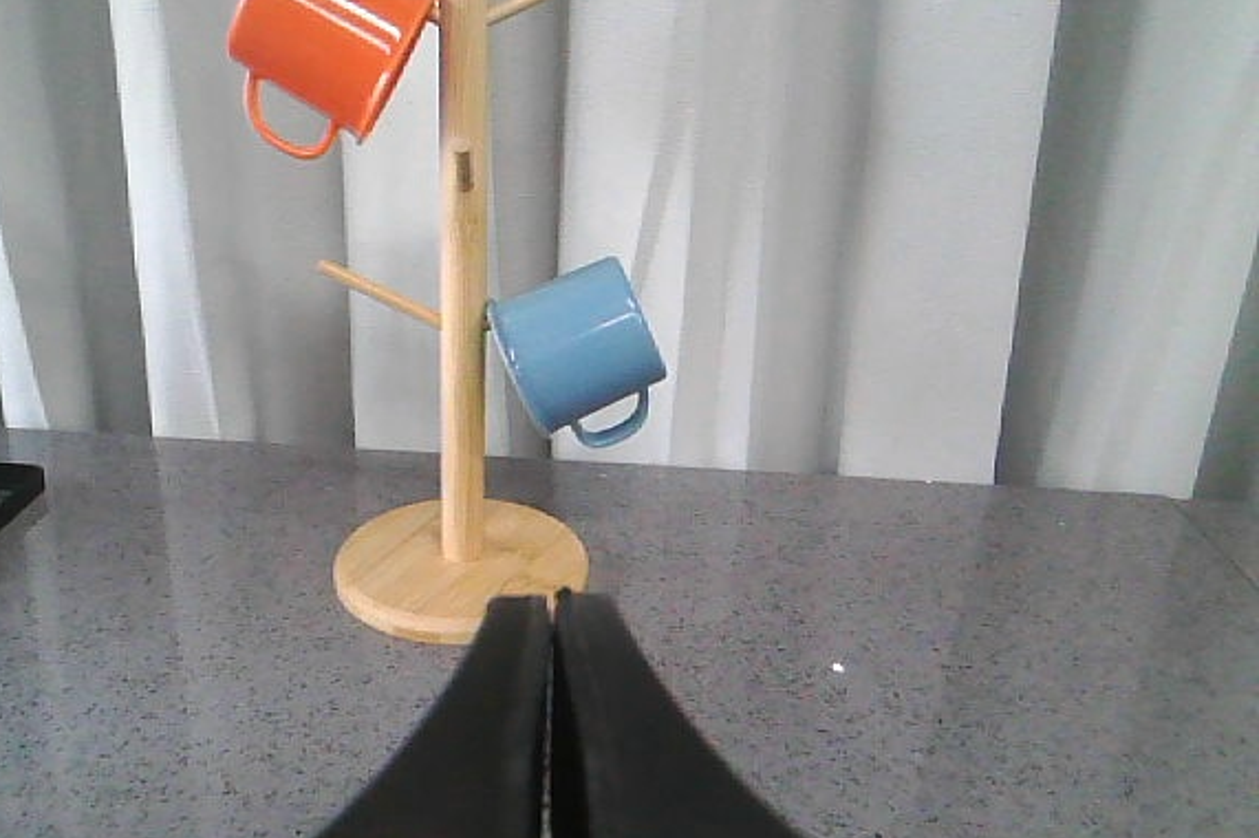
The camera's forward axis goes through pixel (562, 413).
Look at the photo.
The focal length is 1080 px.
Report the vector from the camera to the wooden mug tree as three numbers in mm, with axes x right, y down, z forward.

(-73, 79, 547)

Relative to the camera, where is the cup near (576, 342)? Axes are x right, y down, z forward; units are mm.

(7, -33, 495)

